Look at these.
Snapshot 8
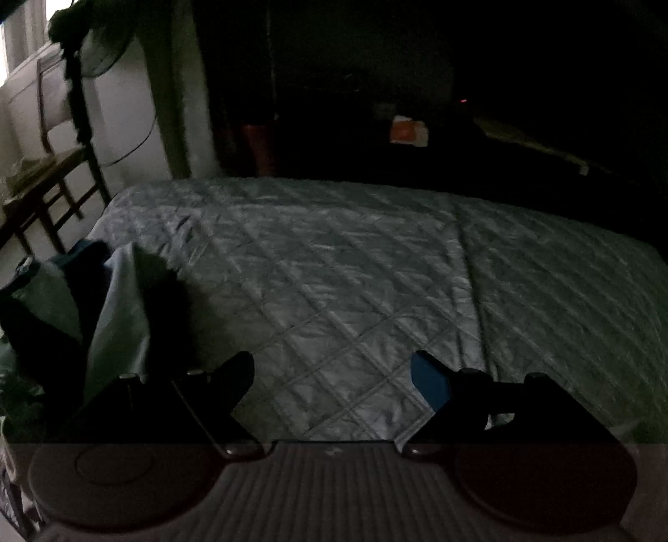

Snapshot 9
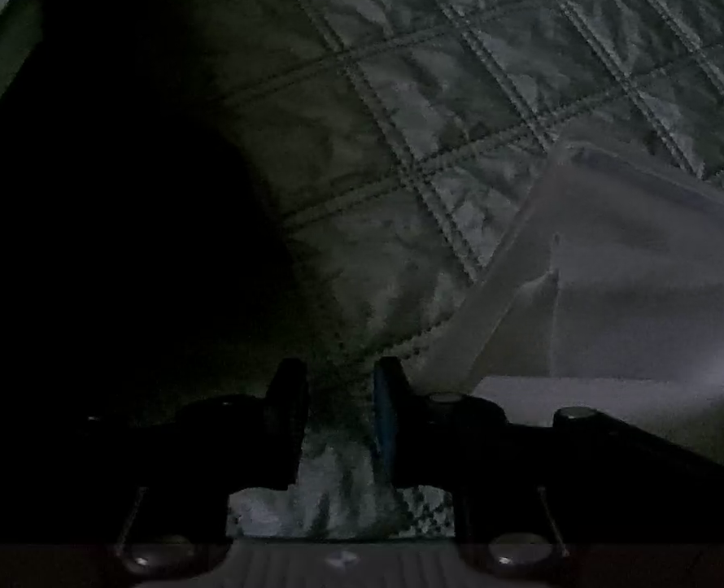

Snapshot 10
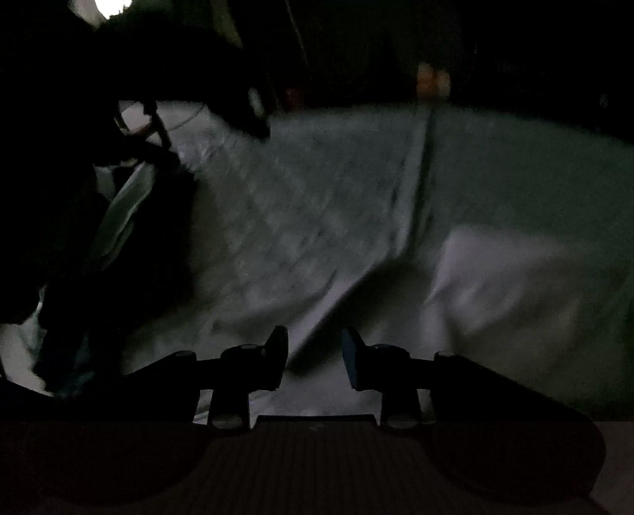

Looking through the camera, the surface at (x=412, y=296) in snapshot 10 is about 21.4 cm away.
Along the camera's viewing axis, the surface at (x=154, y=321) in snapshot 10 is 25.7 cm out.
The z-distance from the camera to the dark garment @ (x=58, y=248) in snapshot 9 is 16.7 cm.
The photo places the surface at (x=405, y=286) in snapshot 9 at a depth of 18.8 cm.
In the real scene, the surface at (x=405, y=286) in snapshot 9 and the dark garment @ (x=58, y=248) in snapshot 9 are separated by 10.8 cm, point to point.
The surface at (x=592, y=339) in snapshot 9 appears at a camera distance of 18.6 cm.
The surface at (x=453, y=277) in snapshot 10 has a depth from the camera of 20.7 cm.
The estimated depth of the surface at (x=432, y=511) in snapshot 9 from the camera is 17.0 cm.
